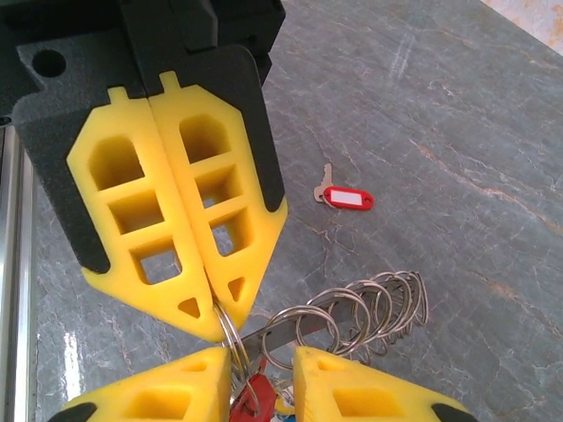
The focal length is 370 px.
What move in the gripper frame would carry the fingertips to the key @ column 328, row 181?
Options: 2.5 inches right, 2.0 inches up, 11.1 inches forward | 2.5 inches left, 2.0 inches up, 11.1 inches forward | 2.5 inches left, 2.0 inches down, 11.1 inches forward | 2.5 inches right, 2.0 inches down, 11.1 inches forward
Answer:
2.5 inches right, 2.0 inches down, 11.1 inches forward
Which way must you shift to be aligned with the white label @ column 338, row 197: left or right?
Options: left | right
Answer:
right
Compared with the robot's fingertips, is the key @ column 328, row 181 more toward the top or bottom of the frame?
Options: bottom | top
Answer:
top
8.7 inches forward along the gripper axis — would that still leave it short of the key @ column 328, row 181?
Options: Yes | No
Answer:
Yes
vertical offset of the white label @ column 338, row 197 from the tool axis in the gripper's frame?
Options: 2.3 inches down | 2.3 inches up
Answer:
2.3 inches down
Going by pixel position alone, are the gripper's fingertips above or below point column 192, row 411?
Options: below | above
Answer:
above
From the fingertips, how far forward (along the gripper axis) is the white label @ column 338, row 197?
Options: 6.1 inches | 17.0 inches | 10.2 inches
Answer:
10.2 inches
